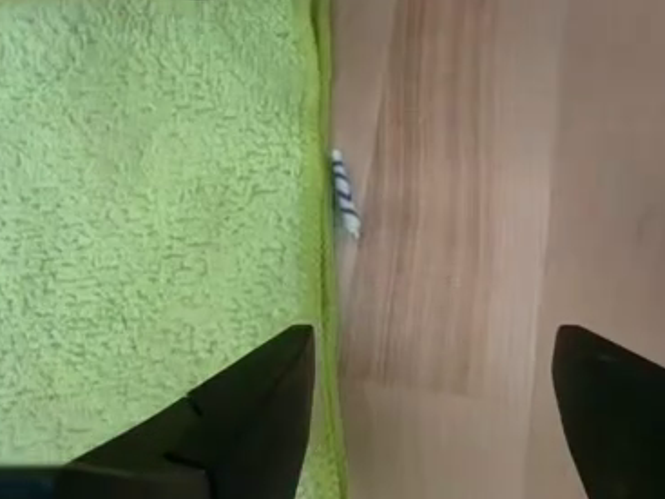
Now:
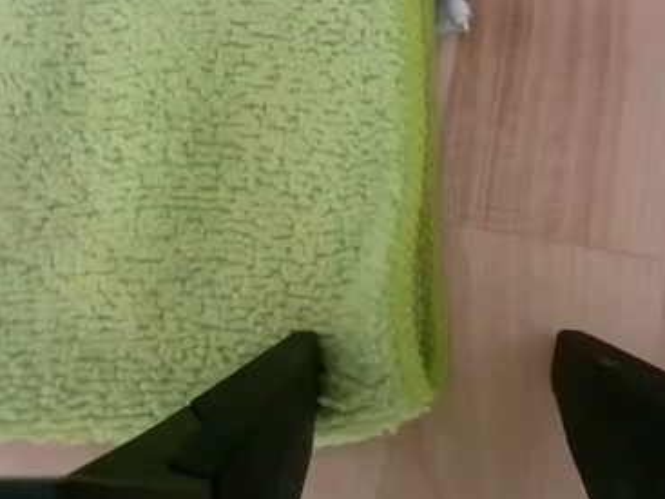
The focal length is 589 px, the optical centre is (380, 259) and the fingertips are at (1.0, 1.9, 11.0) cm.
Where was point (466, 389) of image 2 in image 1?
out of view
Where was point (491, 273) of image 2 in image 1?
[388, 417]
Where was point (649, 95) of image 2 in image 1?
[510, 271]
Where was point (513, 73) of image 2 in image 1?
[404, 257]
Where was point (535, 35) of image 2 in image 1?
[421, 225]
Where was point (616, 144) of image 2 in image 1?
[486, 311]
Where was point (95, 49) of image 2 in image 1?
[63, 263]
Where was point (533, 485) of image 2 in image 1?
out of view
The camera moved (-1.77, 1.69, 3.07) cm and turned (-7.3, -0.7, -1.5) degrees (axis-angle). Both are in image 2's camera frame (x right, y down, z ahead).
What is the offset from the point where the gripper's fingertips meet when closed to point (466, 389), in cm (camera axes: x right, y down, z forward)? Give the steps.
Match in image 1: out of view, so can't triangulate
Estimated depth ≈ 10.8 cm
Right of the camera = (x - centre x) · depth / focal length = (466 - 380) · 10.8 / 589 = 1.6 cm
Down from the camera = (y - centre y) · depth / focal length = (389 - 259) · 10.8 / 589 = 2.4 cm
Offset = (right, down, depth) - fingertips = (1.6, 2.4, 10.8) - (1.0, 1.9, 11.0) = (0.6, 0.5, -0.2) cm
If I closed now, would that point be between the fingertips? yes
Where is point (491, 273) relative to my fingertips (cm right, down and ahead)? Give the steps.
Match in image 1: (388, 417)
Lens distortion: small
Without the rotation = (388, 417) rotated by (7.3, 0.7, 1.5) degrees = (392, 339)
Shift in x = 392 - 491 = -99 px
Pixels from centre = 392 - 380 = 12 px
Depth = (focal length · move right - pixels from centre · move ahead) / shift = (589 · (-1.77) - 12 · 3.07) / (-99) = (-1042.53 - 36.84) / (-99) = -1079.37 / (-99) = 10.9 cm
Right of the camera = (x - centre x) · depth / focal length = (491 - 380) · 10.9 / 589 = 2.1 cm
Down from the camera = (y - centre y) · depth / focal length = (273 - 259) · 10.9 / 589 = 0.3 cm
Offset = (right, down, depth) - fingertips = (2.1, 0.3, 10.9) - (1.0, 1.9, 11.0) = (1.1, -1.6, -0.1) cm
If I closed now, would that point be between the fingertips? maybe
